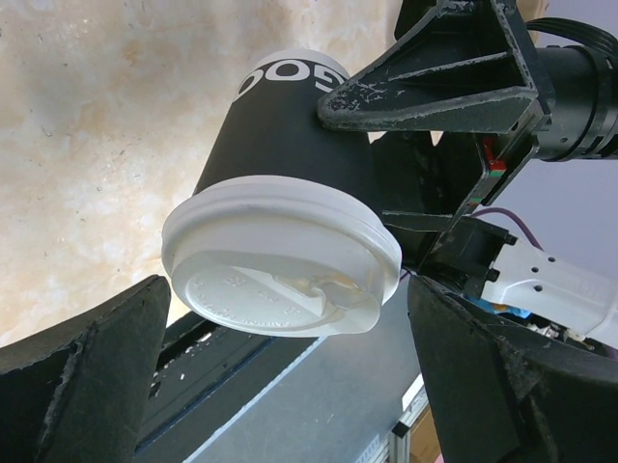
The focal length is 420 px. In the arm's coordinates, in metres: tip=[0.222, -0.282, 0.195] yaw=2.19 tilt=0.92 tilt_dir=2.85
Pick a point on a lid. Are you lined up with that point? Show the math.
Lid: at (284, 255)
Where the gripper would land if lowered vertically: (286, 285)
Gap right in the image ≈ -0.008 m
Gap up in the image ≈ 0.017 m
Image right, in the arm's axes = (cos(yaw), sin(yaw)) = (cos(2.19), sin(2.19)) = (-0.580, 0.814)
Image up, in the arm's axes = (-sin(yaw), cos(yaw)) = (-0.814, -0.580)
Move = gap right · image right + gap up · image up = -0.008 · (-0.580, 0.814) + 0.017 · (-0.814, -0.580) = (-0.009, -0.016) m
Goal = tip + move = (0.222, -0.282) + (-0.009, -0.016) = (0.213, -0.298) m
Length of the move = √((-0.009)² + (-0.016)²) = 0.018 m
Lined up (within 0.02 m)? 0.018 < 0.02, so yes
